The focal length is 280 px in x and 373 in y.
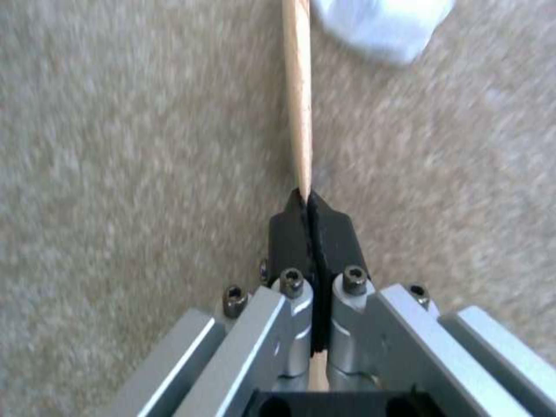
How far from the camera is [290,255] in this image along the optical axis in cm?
10.8

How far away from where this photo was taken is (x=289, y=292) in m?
0.09

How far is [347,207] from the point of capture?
0.15 m

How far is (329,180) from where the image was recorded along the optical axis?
154 millimetres
